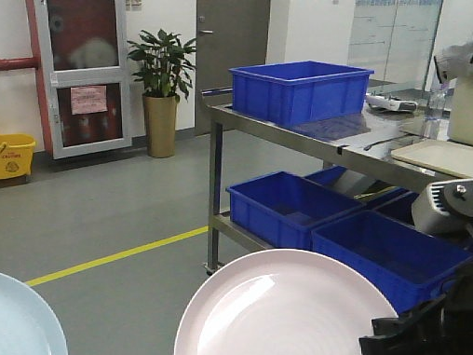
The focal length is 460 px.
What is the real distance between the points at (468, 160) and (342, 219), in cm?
48.4
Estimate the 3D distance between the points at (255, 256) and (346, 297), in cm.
8.4
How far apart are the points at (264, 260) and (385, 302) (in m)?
0.103
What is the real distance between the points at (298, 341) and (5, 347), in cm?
25.6
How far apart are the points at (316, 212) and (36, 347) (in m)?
1.790
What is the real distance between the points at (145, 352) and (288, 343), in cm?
155.4
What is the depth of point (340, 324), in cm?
38.3
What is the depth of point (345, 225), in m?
1.774
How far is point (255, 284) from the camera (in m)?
0.407
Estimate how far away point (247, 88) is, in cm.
178.4
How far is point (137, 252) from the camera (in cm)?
252.3
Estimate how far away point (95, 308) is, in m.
2.125
